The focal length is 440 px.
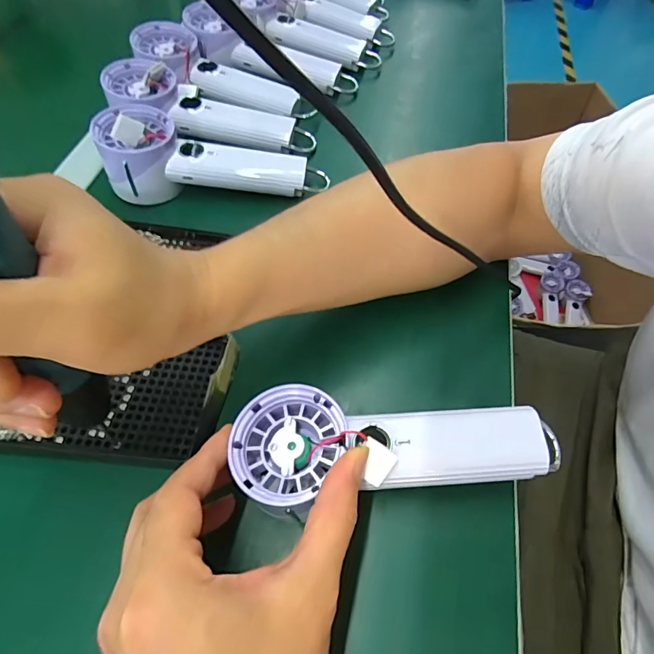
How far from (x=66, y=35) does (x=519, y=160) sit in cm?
121.8

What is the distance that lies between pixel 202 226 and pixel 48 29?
100.4cm

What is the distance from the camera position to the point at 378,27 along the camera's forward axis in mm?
544

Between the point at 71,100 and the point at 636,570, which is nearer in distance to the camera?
the point at 636,570

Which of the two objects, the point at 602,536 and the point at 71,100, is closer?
the point at 602,536

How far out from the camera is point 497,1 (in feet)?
2.012

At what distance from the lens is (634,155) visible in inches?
8.41

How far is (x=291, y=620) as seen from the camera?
18.3cm

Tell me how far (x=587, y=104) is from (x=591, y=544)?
3.726 feet

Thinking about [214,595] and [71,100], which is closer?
[214,595]

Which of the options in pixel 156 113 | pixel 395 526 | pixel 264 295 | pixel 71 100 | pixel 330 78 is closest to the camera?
pixel 264 295

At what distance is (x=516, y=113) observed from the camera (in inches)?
42.00

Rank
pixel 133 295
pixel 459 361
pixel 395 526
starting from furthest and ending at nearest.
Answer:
pixel 459 361, pixel 395 526, pixel 133 295

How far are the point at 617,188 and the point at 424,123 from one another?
40.3 centimetres

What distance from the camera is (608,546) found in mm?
343

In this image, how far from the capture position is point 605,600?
0.337 meters

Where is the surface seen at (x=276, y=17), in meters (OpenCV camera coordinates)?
(-0.058, -0.372, 0.510)

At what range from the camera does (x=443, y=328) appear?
1.060 feet

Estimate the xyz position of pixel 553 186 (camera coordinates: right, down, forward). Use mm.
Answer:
(146, -90, 259)

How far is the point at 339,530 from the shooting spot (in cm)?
21.0

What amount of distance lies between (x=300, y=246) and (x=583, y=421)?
0.340 meters

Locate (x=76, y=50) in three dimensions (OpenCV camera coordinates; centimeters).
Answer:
(-59.9, -67.5, 110.2)
